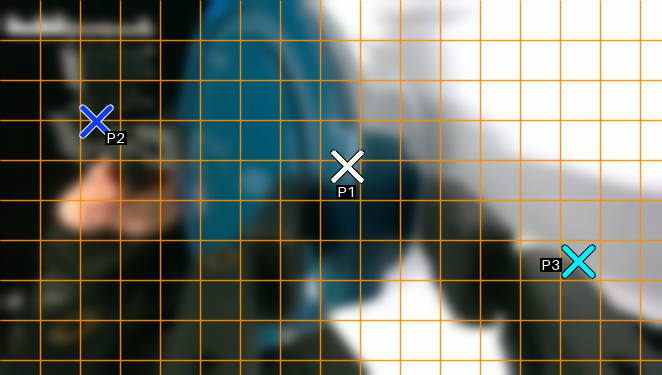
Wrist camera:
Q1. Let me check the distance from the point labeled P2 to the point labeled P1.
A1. 20.8 cm

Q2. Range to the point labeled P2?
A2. 22.6 cm

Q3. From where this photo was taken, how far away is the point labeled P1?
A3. 10.1 cm

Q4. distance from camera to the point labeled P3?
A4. 10.3 cm

